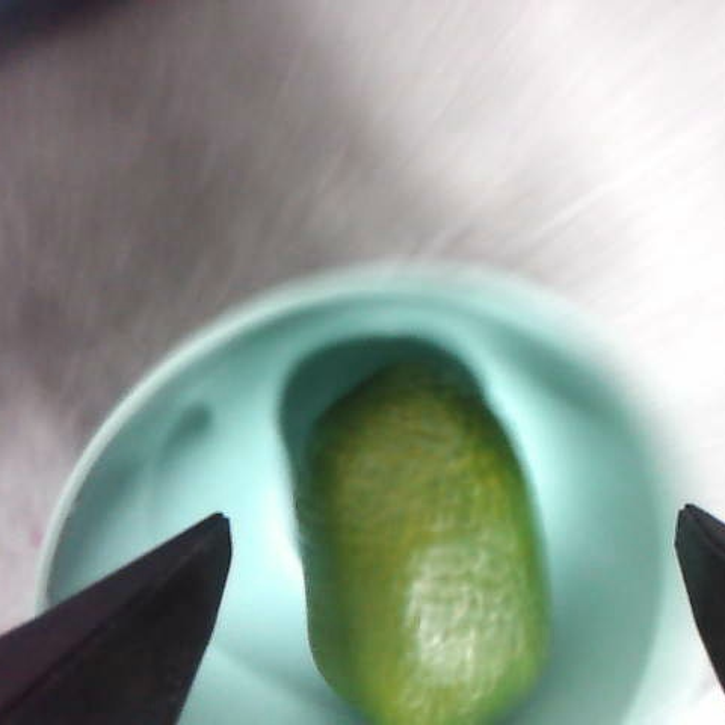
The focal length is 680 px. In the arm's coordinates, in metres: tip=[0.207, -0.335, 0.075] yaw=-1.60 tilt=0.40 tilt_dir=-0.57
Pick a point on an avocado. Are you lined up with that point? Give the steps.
Avocado: at (423, 552)
Where the gripper would land: (440, 503)
Error right in the picture ≈ -0.004 m
Error up in the picture ≈ -0.010 m
Picture right, in the arm's axes = (cos(yaw), sin(yaw)) = (cos(-1.60), sin(-1.60)) = (-0.029, -1.000)
Picture up, in the arm's axes = (-sin(yaw), cos(yaw)) = (1.000, -0.029)
Move = error right × picture right + error up × picture up = -0.004 × (-0.029, -1.000) + (-0.010) × (1.000, -0.029) = (-0.010, 0.004) m
New position = tip + move = (0.207, -0.335) + (-0.010, 0.004) = (0.197, -0.331) m
Distance to move = √((-0.010)² + 0.004²) = 0.011 m
Lined up (within 0.02 m)? 0.011 < 0.02, so yes
